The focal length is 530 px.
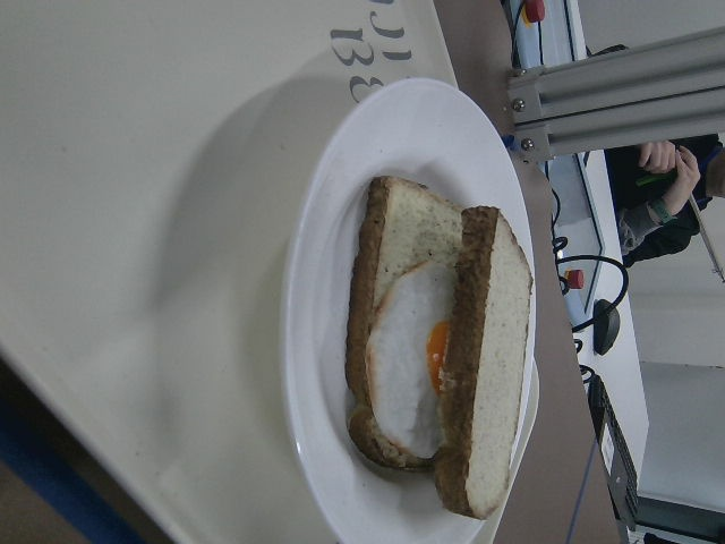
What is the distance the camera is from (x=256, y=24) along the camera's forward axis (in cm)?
20.2

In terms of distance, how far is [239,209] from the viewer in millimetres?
195

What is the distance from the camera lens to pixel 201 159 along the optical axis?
181 millimetres

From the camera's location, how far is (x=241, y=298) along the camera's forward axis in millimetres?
195

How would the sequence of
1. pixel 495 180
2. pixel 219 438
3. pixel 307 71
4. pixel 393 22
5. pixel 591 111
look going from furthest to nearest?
pixel 591 111 → pixel 495 180 → pixel 393 22 → pixel 307 71 → pixel 219 438

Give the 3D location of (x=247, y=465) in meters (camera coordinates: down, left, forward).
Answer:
(0.071, 0.043, 0.197)

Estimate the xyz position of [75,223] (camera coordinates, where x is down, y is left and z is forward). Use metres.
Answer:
(-0.014, 0.080, 0.147)

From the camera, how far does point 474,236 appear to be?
0.809 feet

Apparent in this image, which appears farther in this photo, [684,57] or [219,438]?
[684,57]

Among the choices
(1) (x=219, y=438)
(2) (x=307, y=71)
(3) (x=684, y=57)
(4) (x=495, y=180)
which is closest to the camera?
(1) (x=219, y=438)

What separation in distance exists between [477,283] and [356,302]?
57mm

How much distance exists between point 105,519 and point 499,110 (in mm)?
356

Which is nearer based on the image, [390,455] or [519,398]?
[390,455]

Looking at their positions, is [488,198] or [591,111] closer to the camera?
[488,198]

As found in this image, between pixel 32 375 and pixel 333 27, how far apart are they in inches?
7.36

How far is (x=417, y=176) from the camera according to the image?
0.850ft

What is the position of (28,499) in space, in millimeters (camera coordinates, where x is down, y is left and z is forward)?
(60, 89, 139)

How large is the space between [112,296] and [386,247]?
0.12 metres

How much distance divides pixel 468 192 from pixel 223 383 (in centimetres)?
17.3

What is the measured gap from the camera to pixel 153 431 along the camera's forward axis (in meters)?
0.17

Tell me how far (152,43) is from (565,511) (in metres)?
0.54

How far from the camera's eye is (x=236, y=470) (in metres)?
0.19

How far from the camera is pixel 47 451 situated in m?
0.14
